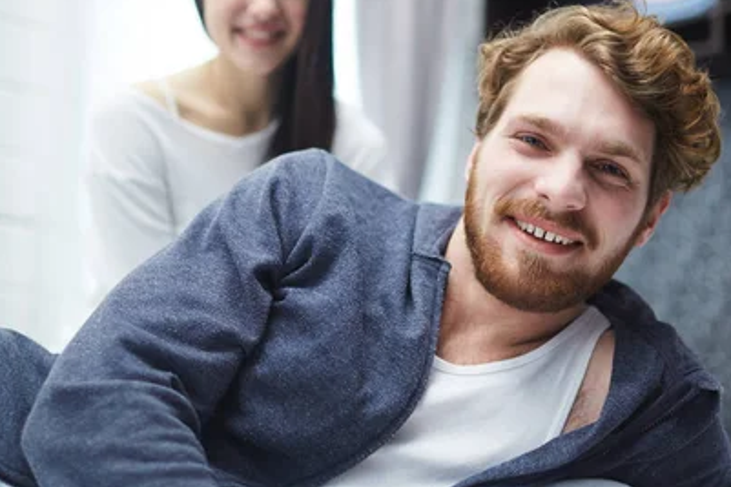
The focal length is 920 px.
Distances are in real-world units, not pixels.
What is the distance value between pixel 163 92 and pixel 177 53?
1.48 ft

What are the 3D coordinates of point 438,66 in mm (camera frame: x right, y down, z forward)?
(244, -592, 3055)

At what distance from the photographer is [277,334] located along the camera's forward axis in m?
1.16

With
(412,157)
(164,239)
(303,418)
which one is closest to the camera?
(303,418)

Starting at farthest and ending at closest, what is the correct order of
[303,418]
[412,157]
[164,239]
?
[412,157], [164,239], [303,418]

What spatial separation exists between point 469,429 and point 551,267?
234 mm

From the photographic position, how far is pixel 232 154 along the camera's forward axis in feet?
6.97

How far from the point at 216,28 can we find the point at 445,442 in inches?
52.6

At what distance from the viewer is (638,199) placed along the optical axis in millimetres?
1259

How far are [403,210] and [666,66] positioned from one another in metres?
0.43

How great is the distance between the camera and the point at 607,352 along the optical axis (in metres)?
1.27

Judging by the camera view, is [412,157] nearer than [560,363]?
No

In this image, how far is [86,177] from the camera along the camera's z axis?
6.97 ft

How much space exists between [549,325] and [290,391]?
1.27 feet

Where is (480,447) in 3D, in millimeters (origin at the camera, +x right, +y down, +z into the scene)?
(145, 256, 1162)

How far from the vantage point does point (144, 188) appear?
206cm

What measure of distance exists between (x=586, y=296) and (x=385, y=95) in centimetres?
180

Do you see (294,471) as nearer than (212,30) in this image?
Yes

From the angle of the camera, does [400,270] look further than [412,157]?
No

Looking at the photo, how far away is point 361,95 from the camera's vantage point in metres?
2.91

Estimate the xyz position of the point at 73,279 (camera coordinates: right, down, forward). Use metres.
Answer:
(-0.75, 0.09, 2.44)

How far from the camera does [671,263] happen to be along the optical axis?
2.77m

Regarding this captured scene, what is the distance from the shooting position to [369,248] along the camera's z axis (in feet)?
4.16
